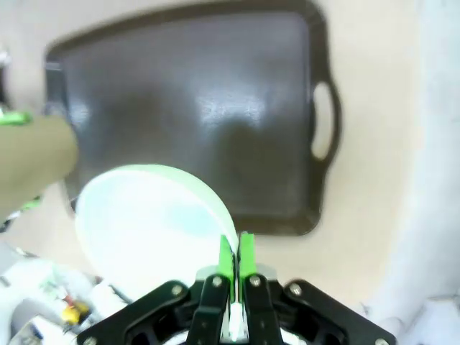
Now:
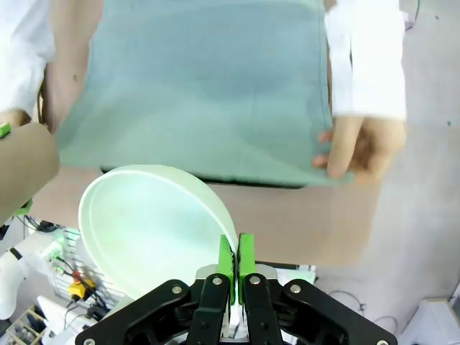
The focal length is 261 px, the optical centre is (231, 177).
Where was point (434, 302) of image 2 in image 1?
[439, 301]
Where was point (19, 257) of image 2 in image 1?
[7, 285]
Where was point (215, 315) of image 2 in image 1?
on the gripper
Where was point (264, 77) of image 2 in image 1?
[257, 100]
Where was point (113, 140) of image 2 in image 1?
[83, 176]
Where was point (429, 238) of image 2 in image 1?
[434, 239]
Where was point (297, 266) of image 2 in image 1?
hidden
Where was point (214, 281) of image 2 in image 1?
on the gripper
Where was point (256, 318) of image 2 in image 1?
on the gripper
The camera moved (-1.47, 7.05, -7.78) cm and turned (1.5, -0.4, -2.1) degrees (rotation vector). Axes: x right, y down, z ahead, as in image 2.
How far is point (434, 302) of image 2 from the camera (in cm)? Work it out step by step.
In image 1: (439, 301)
Lens distortion: too large to triangulate
Depth ≈ 135.6 cm
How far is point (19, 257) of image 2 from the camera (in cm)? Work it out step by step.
In image 1: (7, 285)
Lens distortion: too large to triangulate
Depth ≈ 63.4 cm
